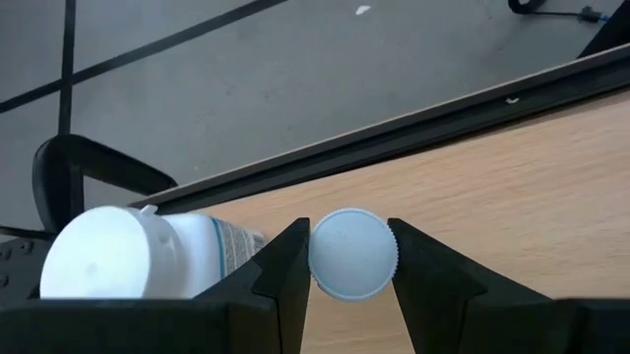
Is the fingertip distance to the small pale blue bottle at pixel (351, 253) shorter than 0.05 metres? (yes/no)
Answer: yes
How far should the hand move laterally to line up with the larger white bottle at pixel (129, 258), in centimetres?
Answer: 6.2 left
